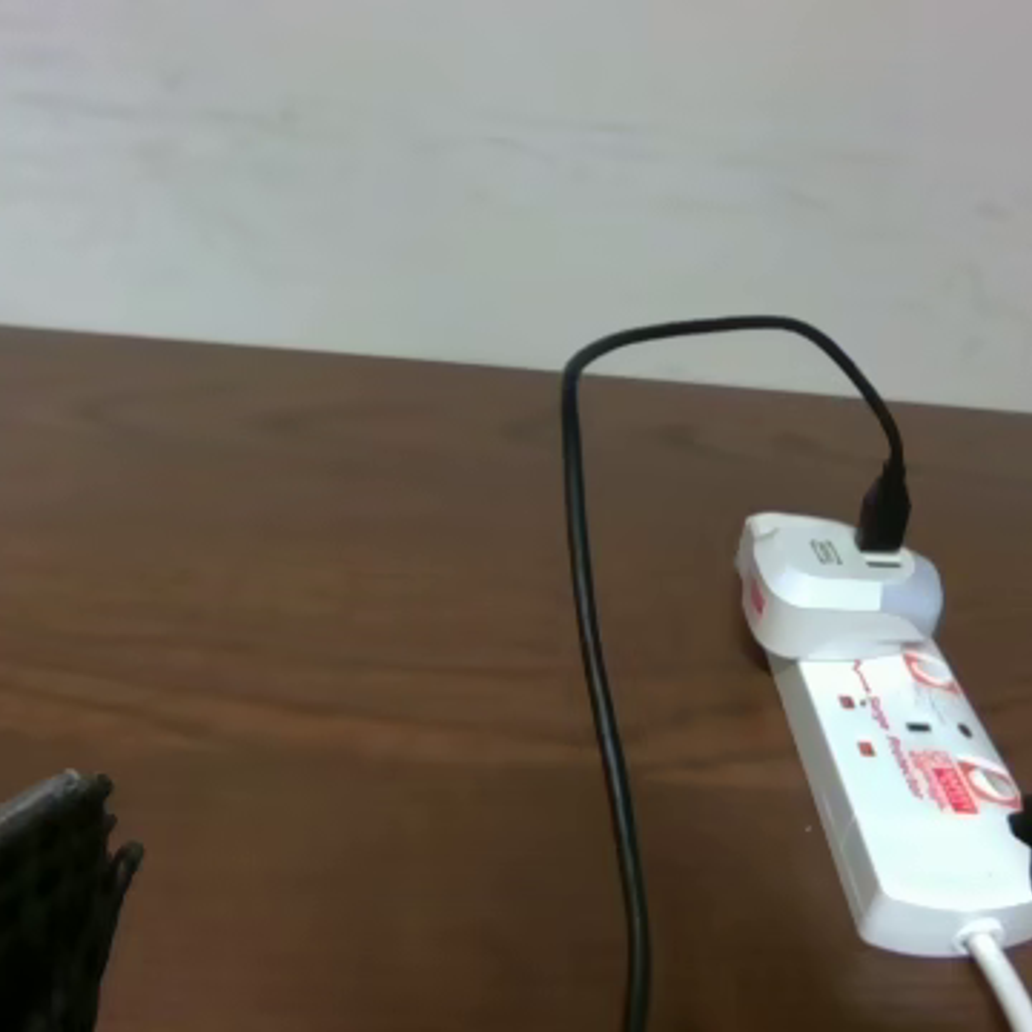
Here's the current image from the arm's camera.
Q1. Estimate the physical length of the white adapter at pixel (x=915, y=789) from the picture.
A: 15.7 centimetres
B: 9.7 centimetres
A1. A: 15.7 centimetres

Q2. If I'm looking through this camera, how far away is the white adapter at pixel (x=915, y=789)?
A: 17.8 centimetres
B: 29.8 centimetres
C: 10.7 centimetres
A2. B: 29.8 centimetres

